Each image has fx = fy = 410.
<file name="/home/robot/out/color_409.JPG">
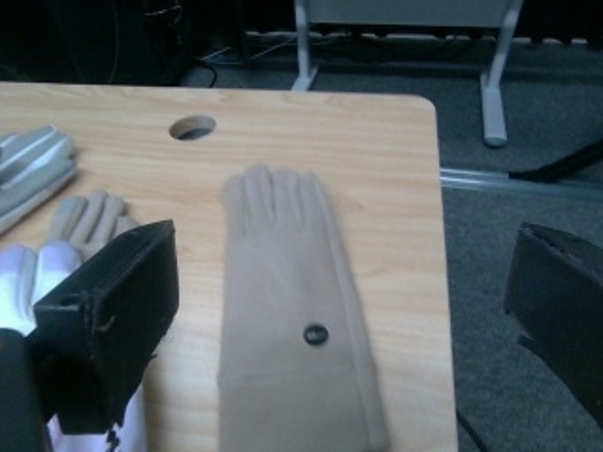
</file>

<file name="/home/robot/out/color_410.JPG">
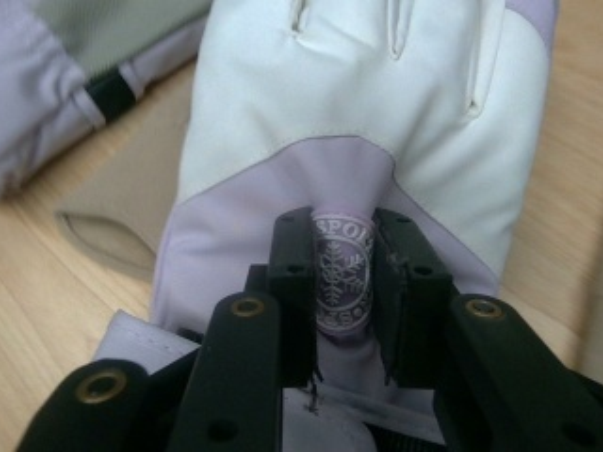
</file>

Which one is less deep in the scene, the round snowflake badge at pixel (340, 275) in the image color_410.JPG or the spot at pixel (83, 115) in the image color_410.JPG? round snowflake badge at pixel (340, 275) in the image color_410.JPG
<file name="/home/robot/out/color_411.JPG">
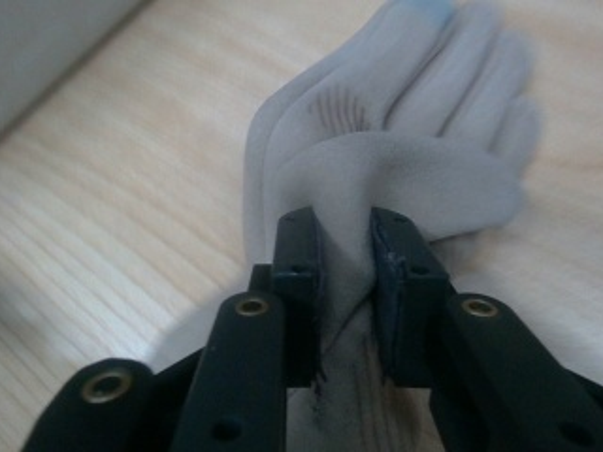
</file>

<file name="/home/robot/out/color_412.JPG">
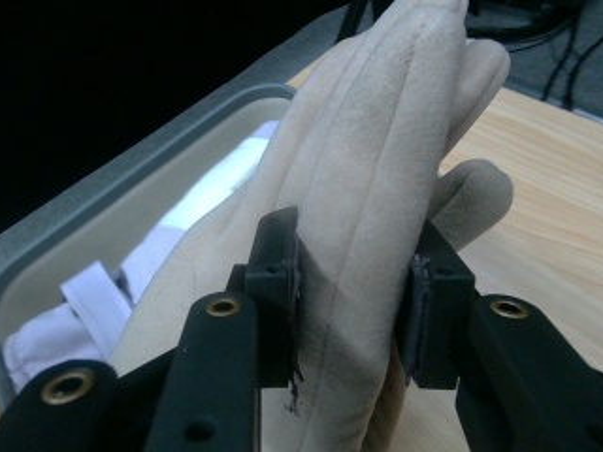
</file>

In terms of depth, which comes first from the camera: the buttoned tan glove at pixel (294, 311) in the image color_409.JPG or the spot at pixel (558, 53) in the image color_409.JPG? buttoned tan glove at pixel (294, 311) in the image color_409.JPG
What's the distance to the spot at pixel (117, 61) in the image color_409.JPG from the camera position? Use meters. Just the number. 1.469
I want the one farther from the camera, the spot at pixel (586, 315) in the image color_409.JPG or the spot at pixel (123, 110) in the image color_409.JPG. spot at pixel (123, 110) in the image color_409.JPG
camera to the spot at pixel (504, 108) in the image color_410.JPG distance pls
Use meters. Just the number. 0.103
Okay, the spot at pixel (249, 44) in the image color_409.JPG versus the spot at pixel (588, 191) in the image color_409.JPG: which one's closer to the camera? spot at pixel (588, 191) in the image color_409.JPG
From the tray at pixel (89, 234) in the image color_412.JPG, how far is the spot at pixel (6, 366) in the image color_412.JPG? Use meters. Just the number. 0.101
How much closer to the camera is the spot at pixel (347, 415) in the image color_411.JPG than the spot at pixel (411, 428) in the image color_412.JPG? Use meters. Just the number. 0.159
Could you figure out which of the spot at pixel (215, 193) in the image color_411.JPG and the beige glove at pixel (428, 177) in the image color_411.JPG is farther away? spot at pixel (215, 193) in the image color_411.JPG
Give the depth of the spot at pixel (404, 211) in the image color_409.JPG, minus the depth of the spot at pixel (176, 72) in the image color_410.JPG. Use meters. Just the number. 0.141
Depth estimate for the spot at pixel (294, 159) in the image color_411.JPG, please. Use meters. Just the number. 0.111
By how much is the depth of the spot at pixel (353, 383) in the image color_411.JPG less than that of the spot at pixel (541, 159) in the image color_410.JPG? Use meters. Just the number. 0.072
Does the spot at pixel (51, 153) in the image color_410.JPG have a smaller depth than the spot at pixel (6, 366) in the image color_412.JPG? Yes.
